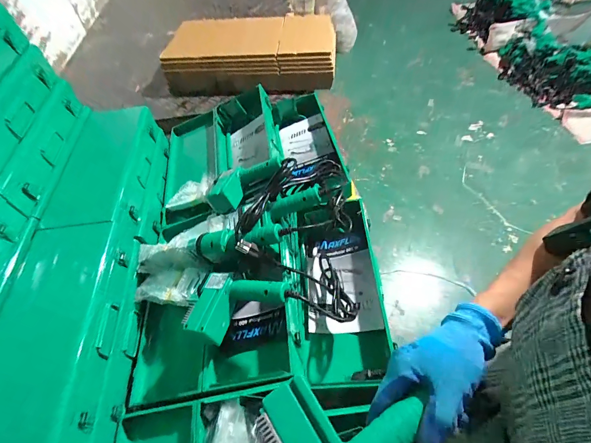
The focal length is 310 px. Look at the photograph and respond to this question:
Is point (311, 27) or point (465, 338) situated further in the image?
point (311, 27)

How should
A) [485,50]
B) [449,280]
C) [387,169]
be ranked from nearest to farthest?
[449,280] → [387,169] → [485,50]

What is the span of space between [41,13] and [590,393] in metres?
1.55

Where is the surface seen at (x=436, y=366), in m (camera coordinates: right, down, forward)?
(0.132, 0.135, 0.291)

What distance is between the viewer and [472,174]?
1.63 m

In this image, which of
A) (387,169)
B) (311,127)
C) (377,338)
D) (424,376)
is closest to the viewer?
(424,376)

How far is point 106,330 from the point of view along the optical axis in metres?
0.56

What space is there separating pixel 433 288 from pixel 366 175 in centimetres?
62.8

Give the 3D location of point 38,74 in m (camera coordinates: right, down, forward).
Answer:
(-0.527, -0.301, 0.636)

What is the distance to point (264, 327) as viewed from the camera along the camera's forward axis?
0.54 metres

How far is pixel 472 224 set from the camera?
1.47 m

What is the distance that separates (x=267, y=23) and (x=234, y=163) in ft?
1.97

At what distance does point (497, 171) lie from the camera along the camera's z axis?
1656mm

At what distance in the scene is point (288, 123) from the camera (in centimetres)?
93.5

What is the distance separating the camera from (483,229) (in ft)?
4.71

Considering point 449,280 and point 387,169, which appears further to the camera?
point 387,169

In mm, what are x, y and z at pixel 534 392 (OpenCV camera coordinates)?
(169, 122, 220)

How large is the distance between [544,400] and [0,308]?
69.6cm

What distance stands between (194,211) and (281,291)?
0.43 meters

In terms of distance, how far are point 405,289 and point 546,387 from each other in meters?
1.17

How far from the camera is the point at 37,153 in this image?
1.994ft

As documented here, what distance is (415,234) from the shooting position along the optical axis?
1.46 metres

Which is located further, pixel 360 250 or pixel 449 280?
pixel 449 280
